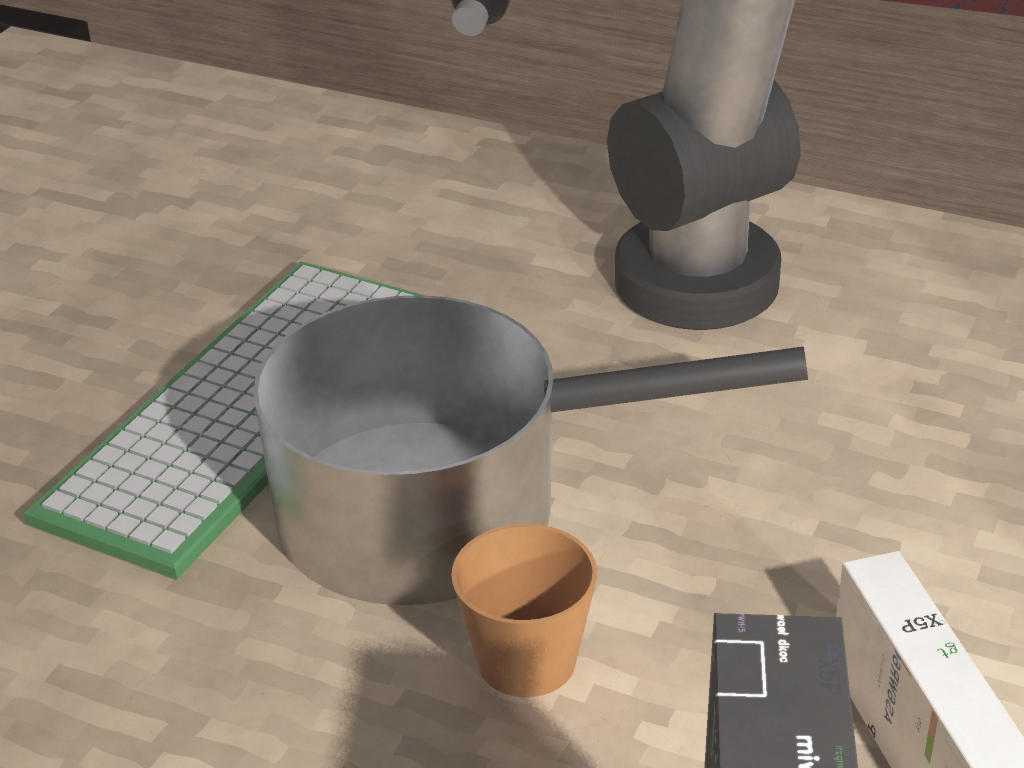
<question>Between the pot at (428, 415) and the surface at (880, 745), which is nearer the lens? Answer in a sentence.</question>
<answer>The nearer one is the surface at (880, 745).</answer>
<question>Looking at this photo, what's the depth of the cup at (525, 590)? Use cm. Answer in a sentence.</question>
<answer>It's about 113.6 cm away.</answer>
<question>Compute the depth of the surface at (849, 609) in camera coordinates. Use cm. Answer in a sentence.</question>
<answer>That's 107.0 cm.</answer>
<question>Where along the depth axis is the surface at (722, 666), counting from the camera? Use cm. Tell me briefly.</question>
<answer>Somewhere near 74.7 cm.</answer>
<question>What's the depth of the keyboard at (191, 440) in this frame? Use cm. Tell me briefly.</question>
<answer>Close to 129.0 cm.</answer>
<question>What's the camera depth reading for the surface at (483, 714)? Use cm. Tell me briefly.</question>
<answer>Close to 109.2 cm.</answer>
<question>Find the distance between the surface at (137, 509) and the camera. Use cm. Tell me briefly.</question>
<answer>123.0 cm or so.</answer>
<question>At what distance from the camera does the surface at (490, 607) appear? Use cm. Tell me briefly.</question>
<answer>Around 113.1 cm.</answer>
